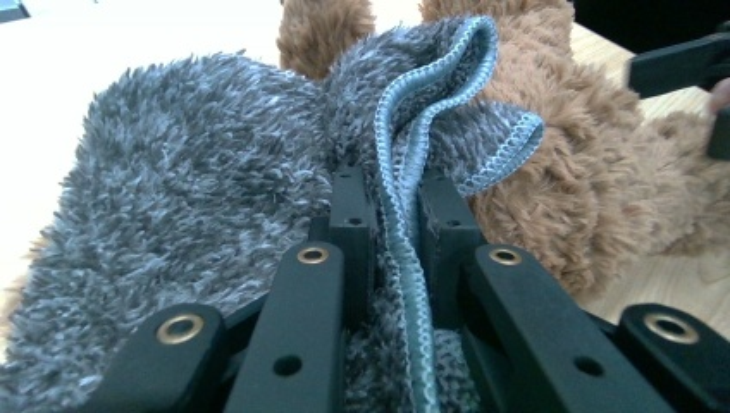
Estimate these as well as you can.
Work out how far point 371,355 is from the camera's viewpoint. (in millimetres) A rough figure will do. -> 84 mm
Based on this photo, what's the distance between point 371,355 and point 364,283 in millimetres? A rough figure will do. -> 16 mm
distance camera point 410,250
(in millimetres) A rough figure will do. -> 91 mm
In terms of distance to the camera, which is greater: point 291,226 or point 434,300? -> point 291,226
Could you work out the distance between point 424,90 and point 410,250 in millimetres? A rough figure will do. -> 46 mm
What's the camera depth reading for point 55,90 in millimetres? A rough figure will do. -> 274 mm
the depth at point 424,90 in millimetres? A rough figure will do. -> 104 mm
